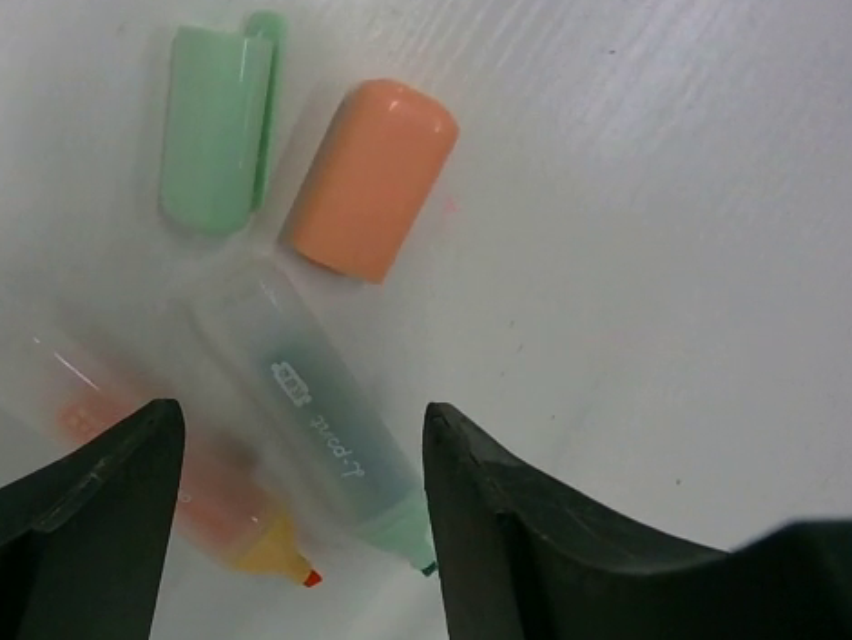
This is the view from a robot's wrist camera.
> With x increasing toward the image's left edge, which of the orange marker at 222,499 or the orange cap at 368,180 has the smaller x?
the orange cap
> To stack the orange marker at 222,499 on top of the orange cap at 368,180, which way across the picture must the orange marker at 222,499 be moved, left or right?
right
